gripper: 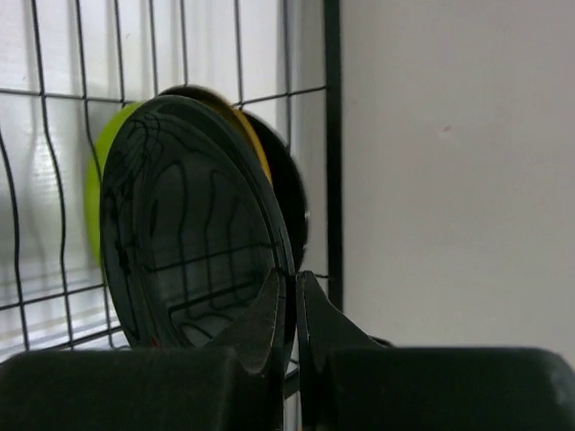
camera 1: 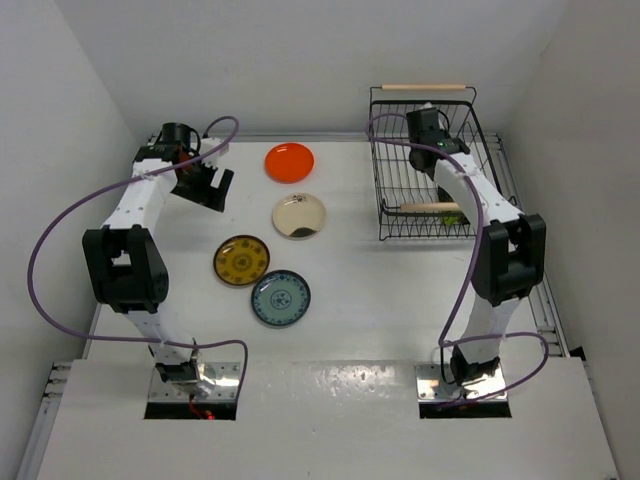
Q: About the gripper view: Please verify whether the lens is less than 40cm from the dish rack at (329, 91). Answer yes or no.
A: yes
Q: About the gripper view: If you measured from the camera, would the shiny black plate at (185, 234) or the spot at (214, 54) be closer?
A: shiny black plate at (185, 234)
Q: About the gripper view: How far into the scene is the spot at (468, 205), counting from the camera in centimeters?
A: 37.6
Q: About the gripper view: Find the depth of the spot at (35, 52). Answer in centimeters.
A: 26.1
